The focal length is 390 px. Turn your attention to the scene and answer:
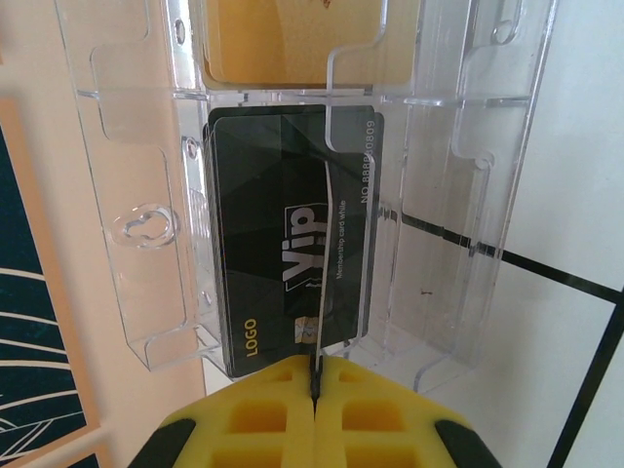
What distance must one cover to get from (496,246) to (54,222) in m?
0.32

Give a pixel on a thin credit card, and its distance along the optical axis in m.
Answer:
(317, 283), 0.129 m

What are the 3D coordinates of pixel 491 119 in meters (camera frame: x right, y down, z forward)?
(0.057, -0.037, 0.120)

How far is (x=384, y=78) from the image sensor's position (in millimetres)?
113

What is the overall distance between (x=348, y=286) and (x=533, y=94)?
8.0 cm

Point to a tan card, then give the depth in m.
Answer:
(292,44), 0.101 m

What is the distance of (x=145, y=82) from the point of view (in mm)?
300

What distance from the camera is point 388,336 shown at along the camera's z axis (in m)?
0.18

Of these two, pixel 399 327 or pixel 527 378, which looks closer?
pixel 527 378

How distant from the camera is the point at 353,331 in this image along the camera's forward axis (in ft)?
0.46

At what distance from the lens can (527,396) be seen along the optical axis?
5.25 inches

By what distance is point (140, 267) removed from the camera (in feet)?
1.18

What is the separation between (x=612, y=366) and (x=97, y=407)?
0.43 m

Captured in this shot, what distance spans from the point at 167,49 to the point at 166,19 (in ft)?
0.07

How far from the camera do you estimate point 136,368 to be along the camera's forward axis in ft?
1.30

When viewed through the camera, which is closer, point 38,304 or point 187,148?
point 187,148

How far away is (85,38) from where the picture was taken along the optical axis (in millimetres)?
276

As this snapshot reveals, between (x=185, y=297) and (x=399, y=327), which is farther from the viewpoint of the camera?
(x=185, y=297)

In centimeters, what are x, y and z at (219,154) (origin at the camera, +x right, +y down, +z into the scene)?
(-2.4, -2.2, 10.3)
